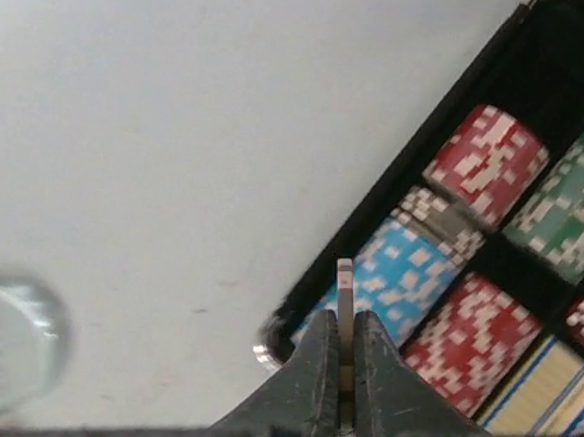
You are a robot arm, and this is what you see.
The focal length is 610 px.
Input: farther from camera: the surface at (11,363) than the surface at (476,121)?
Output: Yes.
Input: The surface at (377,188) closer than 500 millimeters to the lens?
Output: Yes.
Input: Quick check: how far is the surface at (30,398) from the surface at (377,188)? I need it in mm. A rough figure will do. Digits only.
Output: 195
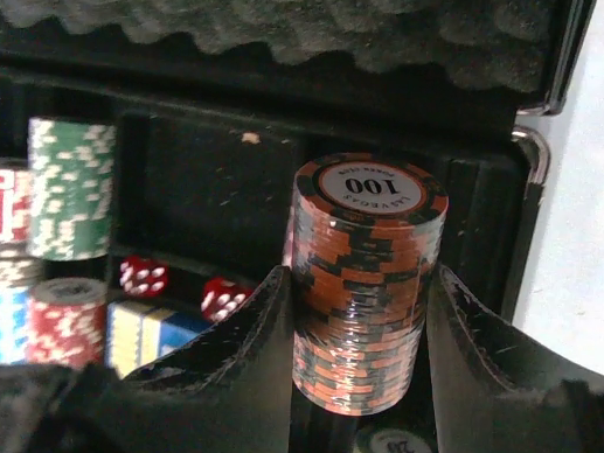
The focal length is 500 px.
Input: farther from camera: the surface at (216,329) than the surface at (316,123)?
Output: No.
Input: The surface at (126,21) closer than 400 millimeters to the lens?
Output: Yes.
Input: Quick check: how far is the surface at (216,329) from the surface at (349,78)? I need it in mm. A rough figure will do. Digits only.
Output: 120
